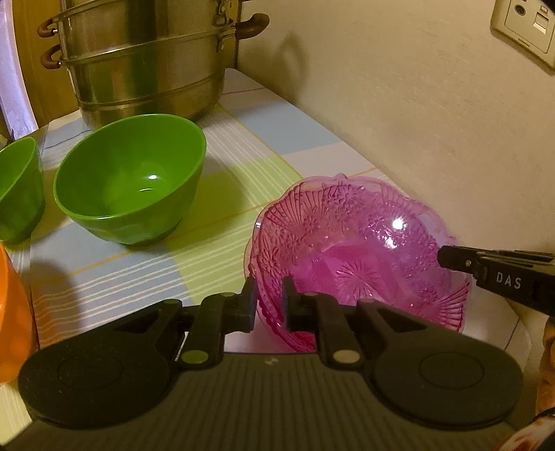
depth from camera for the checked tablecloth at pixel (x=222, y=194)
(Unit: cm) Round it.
28

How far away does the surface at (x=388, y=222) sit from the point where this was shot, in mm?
231

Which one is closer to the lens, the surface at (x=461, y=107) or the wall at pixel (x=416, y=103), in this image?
surface at (x=461, y=107)

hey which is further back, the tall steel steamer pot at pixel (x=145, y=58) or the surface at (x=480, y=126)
tall steel steamer pot at pixel (x=145, y=58)

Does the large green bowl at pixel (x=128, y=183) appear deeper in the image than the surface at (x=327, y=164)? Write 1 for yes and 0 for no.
0

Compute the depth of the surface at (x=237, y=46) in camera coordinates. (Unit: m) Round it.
0.53

